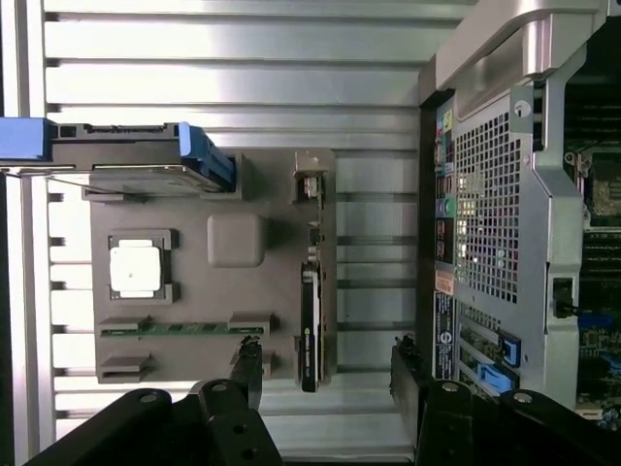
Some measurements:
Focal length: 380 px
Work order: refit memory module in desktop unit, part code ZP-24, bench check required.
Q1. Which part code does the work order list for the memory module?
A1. Part code ZP-24.

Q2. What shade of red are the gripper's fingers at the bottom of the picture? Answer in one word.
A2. Black.

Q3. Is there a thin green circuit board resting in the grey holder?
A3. Yes, a thin green board is held across the lower part of it.

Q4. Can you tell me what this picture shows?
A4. A black gripper reaches over a slatted metal surface where computer parts sit in a grey holder, next to an open metal computer case.

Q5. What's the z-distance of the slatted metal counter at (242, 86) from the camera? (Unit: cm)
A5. I'd estimate 34.4 cm.

